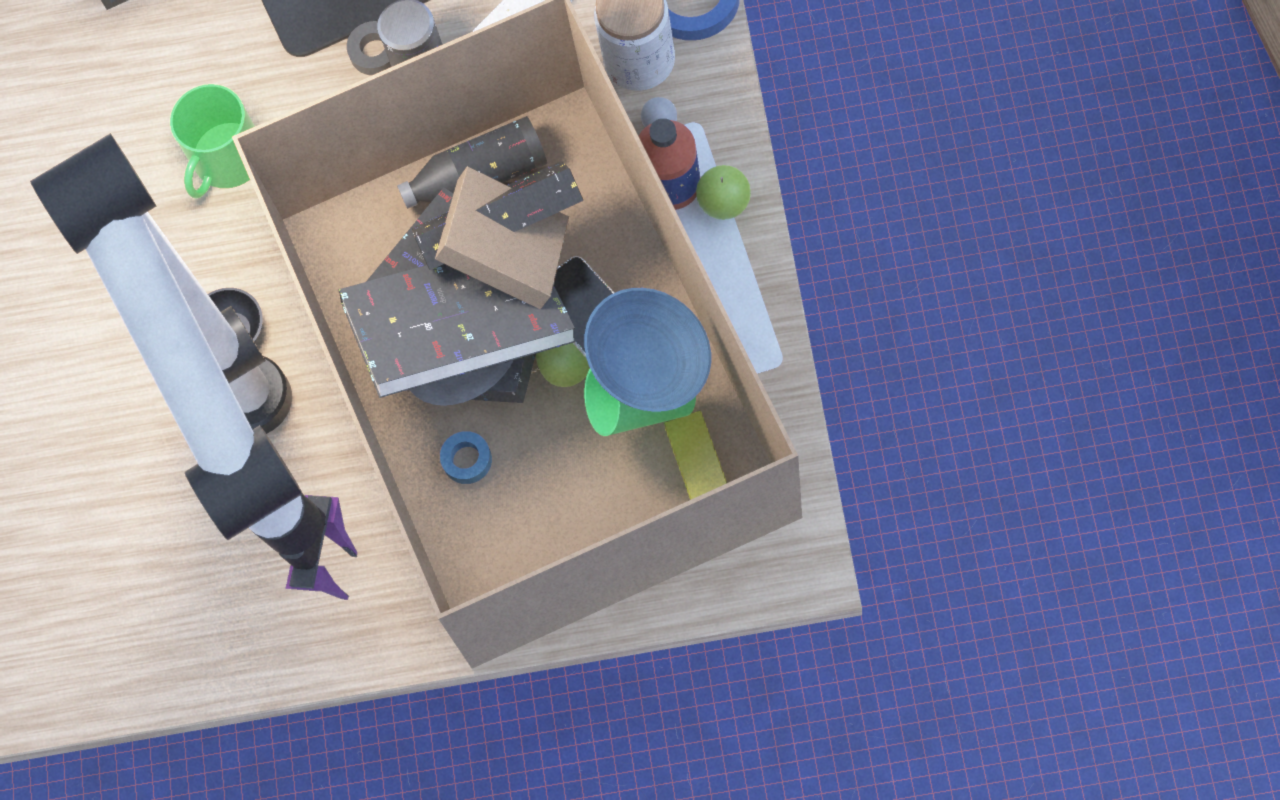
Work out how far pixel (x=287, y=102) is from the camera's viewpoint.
Its depth is about 2.8 m.

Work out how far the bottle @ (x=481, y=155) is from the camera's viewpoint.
Its depth is about 2.7 m.

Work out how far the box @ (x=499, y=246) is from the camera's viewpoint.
Its depth is about 2.5 m.

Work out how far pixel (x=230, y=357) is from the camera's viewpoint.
Its depth is about 2.5 m.

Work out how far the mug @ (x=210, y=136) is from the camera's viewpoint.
Its depth is about 2.8 m.

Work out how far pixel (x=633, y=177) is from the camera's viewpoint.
Its depth is about 2.7 m.

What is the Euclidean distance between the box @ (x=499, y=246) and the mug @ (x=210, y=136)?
Just about 0.5 m.

